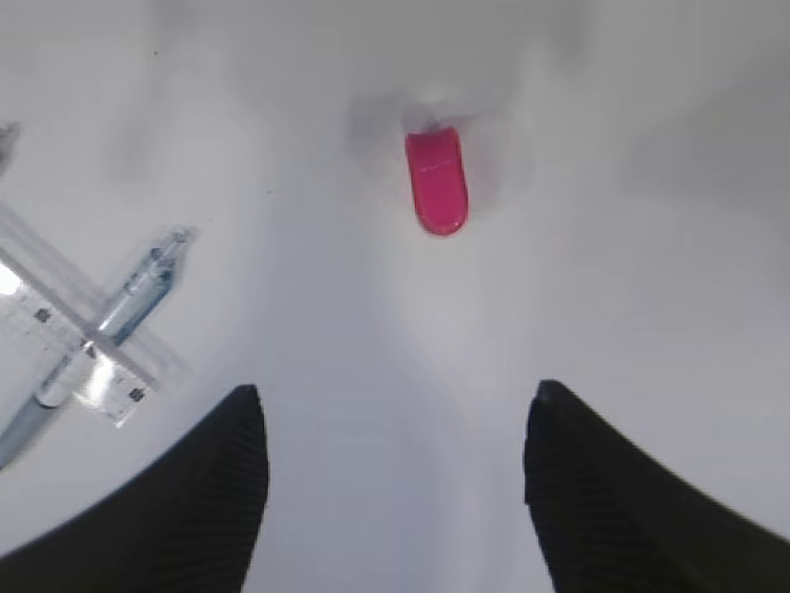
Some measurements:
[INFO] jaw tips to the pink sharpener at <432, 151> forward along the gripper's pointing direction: 11.2 cm.
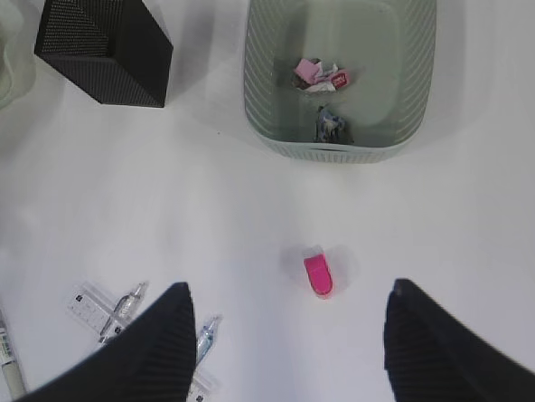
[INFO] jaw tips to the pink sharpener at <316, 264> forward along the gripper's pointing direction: 23.4 cm.
